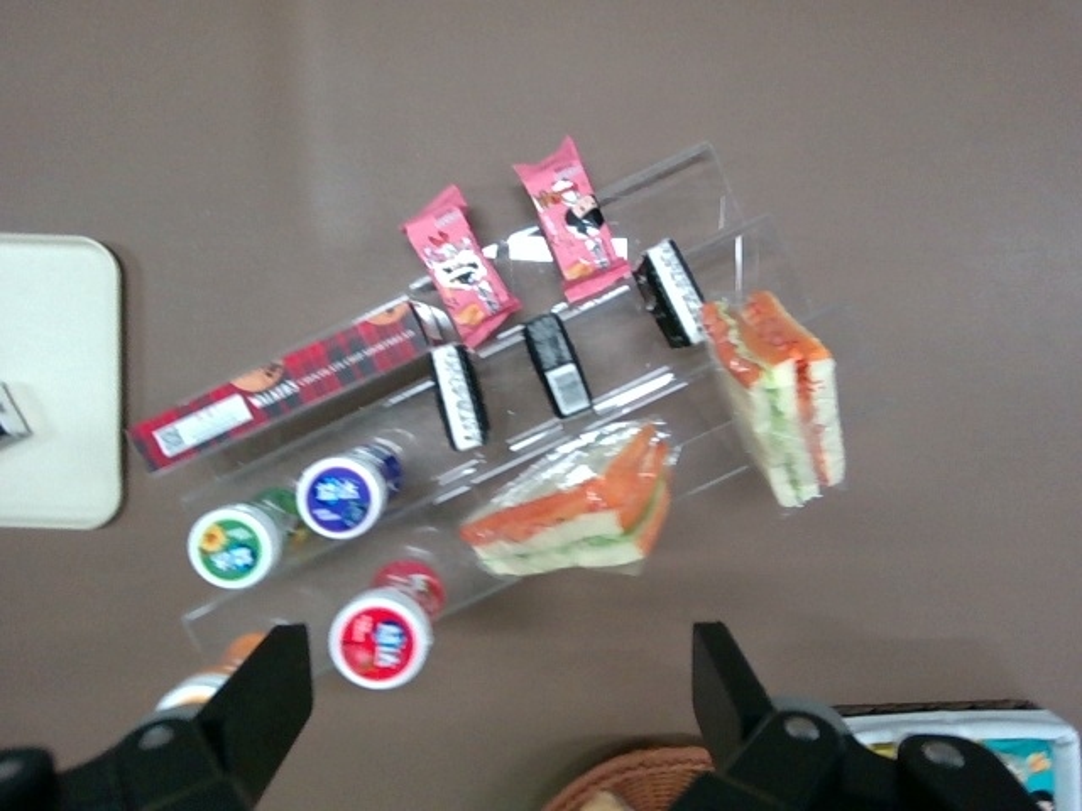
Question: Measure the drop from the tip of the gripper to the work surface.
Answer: 0.442m

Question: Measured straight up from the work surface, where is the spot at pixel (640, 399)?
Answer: 0.000m

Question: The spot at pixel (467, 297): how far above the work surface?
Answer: 0.064m

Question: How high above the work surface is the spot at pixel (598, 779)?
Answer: 0.037m

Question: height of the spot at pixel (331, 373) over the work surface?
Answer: 0.110m

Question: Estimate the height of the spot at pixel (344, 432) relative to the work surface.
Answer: 0.021m

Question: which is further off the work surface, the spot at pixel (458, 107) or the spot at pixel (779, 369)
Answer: the spot at pixel (779, 369)

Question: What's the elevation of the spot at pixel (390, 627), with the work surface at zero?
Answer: 0.229m

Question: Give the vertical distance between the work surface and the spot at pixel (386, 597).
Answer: 0.225m

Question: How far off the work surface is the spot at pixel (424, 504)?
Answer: 0.015m

